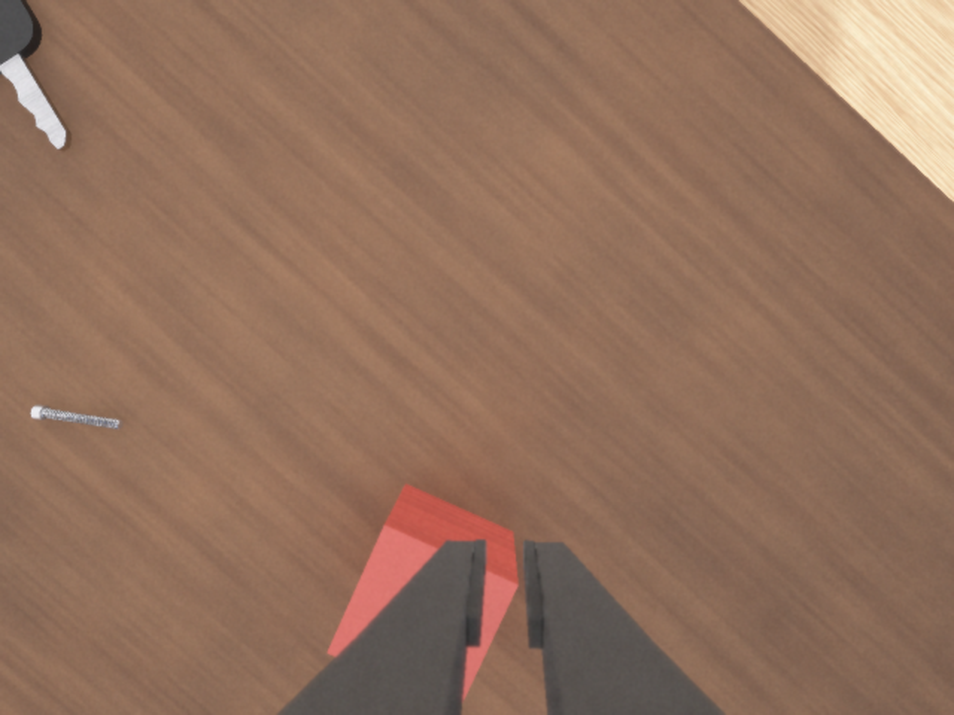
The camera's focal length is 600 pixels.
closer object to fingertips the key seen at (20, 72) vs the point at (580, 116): The point at (580, 116).
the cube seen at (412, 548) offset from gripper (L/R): Left by 2 centimeters.
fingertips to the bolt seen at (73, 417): 14 centimeters.
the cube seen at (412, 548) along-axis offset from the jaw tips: 2 centimeters.
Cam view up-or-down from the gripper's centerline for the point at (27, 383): Up.
